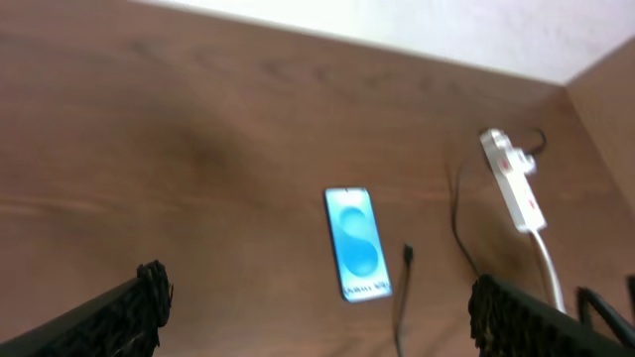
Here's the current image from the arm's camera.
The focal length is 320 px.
How far from the tips of my gripper is the phone at (364, 281)? A rough figure will do. approx. 37 centimeters
